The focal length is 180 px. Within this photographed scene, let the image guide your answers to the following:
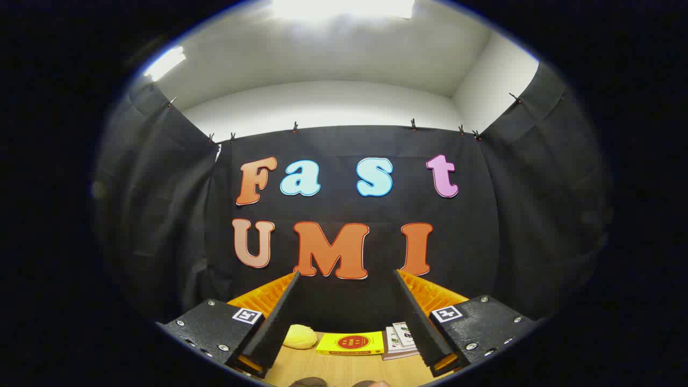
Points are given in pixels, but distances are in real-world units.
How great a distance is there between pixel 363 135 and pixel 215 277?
1421mm

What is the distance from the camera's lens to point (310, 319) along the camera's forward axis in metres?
0.681

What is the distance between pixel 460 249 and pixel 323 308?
0.773 m

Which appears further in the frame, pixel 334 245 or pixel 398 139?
pixel 398 139

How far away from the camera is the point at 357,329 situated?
64.8 cm

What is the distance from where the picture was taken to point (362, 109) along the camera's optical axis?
1683 mm

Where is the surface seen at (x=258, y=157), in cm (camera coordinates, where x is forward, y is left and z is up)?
(106.2, 61.6, 33.6)

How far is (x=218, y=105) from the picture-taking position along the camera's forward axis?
174.1 cm

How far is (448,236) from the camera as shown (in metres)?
0.776

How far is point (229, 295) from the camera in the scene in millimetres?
790

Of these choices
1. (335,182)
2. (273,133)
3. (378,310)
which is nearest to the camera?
(378,310)

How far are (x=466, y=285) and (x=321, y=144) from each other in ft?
4.140

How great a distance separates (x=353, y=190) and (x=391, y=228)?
292mm

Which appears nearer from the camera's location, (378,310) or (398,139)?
(378,310)

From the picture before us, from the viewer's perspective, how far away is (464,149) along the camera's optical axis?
95.4 cm

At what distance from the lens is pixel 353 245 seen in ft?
2.607

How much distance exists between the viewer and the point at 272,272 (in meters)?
0.795

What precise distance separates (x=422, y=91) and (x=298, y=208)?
241.8cm

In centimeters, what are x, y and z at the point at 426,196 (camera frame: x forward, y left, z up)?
(85.5, -40.5, 2.2)

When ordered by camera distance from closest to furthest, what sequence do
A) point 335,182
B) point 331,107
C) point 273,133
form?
point 335,182, point 273,133, point 331,107

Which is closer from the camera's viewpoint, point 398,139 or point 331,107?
point 398,139

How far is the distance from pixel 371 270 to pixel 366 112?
67.73 inches

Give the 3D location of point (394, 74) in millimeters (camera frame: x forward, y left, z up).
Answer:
(1680, -607, 1890)
